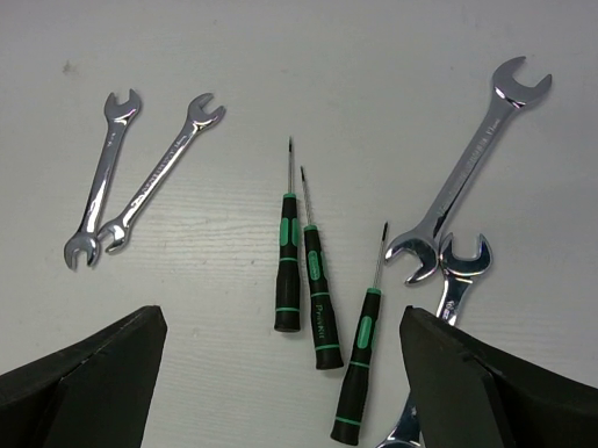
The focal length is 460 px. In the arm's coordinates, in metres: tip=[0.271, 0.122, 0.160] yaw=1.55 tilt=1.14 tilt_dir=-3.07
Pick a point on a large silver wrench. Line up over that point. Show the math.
Large silver wrench: at (199, 121)
Going straight down, the gripper lands at: (330, 347)
Offset right in the image ≈ -0.099 m
Offset up in the image ≈ 0.178 m
Image right, in the arm's axes = (cos(yaw), sin(yaw)) = (cos(1.55), sin(1.55)) = (0.021, 1.000)
Image up, in the arm's axes = (-sin(yaw), cos(yaw)) = (-1.000, 0.021)
Move = offset right × image right + offset up × image up = -0.099 × (0.021, 1.000) + 0.178 × (-1.000, 0.021) = (-0.180, -0.095) m
Goal = tip + move = (0.271, 0.122) + (-0.180, -0.095) = (0.091, 0.027) m
Distance to move = √((-0.180)² + (-0.095)²) = 0.204 m
Lined up before moving (within 0.02 m)? 0.204 ≥ 0.02, so no
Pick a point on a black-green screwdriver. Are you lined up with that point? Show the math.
Black-green screwdriver: at (287, 281)
Going straight down, the gripper lands at: (330, 347)
Offset right in the image ≈ -0.027 m
Offset up in the image ≈ 0.043 m
Image right, in the arm's axes = (cos(yaw), sin(yaw)) = (cos(1.55), sin(1.55)) = (0.021, 1.000)
Image up, in the arm's axes = (-sin(yaw), cos(yaw)) = (-1.000, 0.021)
Move = offset right × image right + offset up × image up = -0.027 × (0.021, 1.000) + 0.043 × (-1.000, 0.021) = (-0.044, -0.026) m
Goal = tip + move = (0.271, 0.122) + (-0.044, -0.026) = (0.227, 0.096) m
Distance to move = √((-0.044)² + (-0.026)²) = 0.051 m
Lined up (within 0.02 m)? 0.051 ≥ 0.02, so no
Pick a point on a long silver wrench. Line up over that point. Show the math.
Long silver wrench: at (119, 115)
Going straight down, the gripper lands at: (330, 347)
Offset right in the image ≈ -0.171 m
Offset up in the image ≈ 0.194 m
Image right, in the arm's axes = (cos(yaw), sin(yaw)) = (cos(1.55), sin(1.55)) = (0.021, 1.000)
Image up, in the arm's axes = (-sin(yaw), cos(yaw)) = (-1.000, 0.021)
Move = offset right × image right + offset up × image up = -0.171 × (0.021, 1.000) + 0.194 × (-1.000, 0.021) = (-0.198, -0.167) m
Goal = tip + move = (0.271, 0.122) + (-0.198, -0.167) = (0.073, -0.045) m
Distance to move = √((-0.198)² + (-0.167)²) = 0.259 m
Lined up before moving (within 0.02 m)? 0.259 ≥ 0.02, so no
